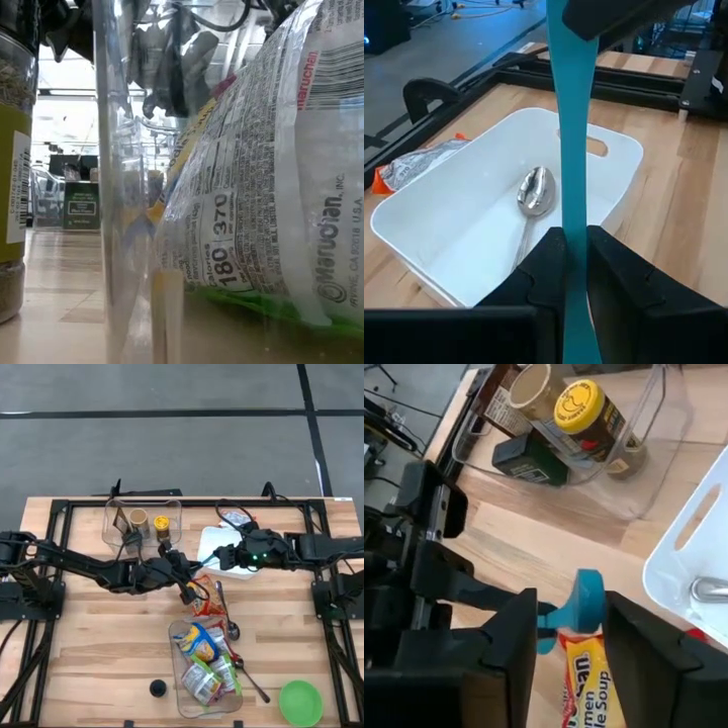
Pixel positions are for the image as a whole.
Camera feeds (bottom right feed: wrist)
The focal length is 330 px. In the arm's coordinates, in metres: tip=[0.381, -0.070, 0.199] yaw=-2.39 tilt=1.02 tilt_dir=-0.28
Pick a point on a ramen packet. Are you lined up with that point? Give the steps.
Ramen packet: pixel (585, 677)
Where the gripper would land if it went straight down: (725, 664)
Gap right in the image ≈ -0.089 m
Gap up in the image ≈ -0.010 m
Image right, in the arm's axes = (cos(yaw), sin(yaw)) = (cos(-2.39), sin(-2.39)) = (-0.731, -0.683)
Image up, in the arm's axes = (-sin(yaw), cos(yaw)) = (0.683, -0.731)
Move = gap right × image right + gap up × image up = -0.089 × (-0.731, -0.683) + (-0.010) × (0.683, -0.731) = (0.058, 0.068) m
Goal = tip + move = (0.381, -0.070) + (0.058, 0.068) = (0.439, -0.002) m
Length of the move = √(0.058² + 0.068²) = 0.089 m
Lined up (within 0.02 m)? 0.089 ≥ 0.02, so no
